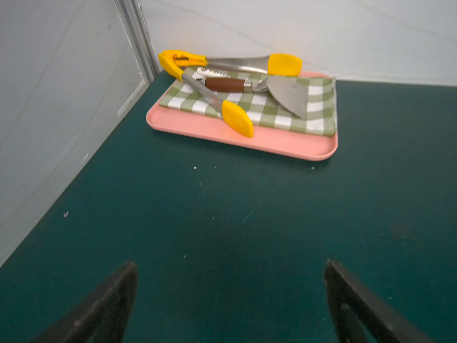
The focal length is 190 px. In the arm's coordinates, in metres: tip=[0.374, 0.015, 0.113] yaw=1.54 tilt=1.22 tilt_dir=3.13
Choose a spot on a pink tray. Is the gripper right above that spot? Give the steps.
Pink tray: at (256, 142)
Spot straight below the gripper: (237, 309)
Gap right in the picture ≈ 0.034 m
Gap up in the picture ≈ 0.185 m
Picture right, in the arm's axes = (cos(yaw), sin(yaw)) = (cos(1.54), sin(1.54)) = (0.031, 1.000)
Picture up, in the arm's axes = (-sin(yaw), cos(yaw)) = (-1.000, 0.031)
Move = gap right × picture right + gap up × picture up = 0.034 × (0.031, 1.000) + 0.185 × (-1.000, 0.031) = (-0.184, 0.040) m
Goal = tip + move = (0.374, 0.015) + (-0.184, 0.040) = (0.190, 0.055) m
Distance to move = √((-0.184)² + 0.040²) = 0.188 m
Lined up (within 0.02 m)? 0.188 ≥ 0.02, so no
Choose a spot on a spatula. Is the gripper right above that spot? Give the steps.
Spatula: at (285, 91)
Spot straight below the gripper: (237, 309)
Gap right in the picture ≈ 0.091 m
Gap up in the picture ≈ 0.284 m
Picture right, in the arm's axes = (cos(yaw), sin(yaw)) = (cos(1.54), sin(1.54)) = (0.031, 1.000)
Picture up, in the arm's axes = (-sin(yaw), cos(yaw)) = (-1.000, 0.031)
Move = gap right × picture right + gap up × picture up = 0.091 × (0.031, 1.000) + 0.284 × (-1.000, 0.031) = (-0.281, 0.100) m
Goal = tip + move = (0.374, 0.015) + (-0.281, 0.100) = (0.093, 0.115) m
Distance to move = √((-0.281)² + 0.100²) = 0.298 m
Lined up (within 0.02 m)? 0.298 ≥ 0.02, so no
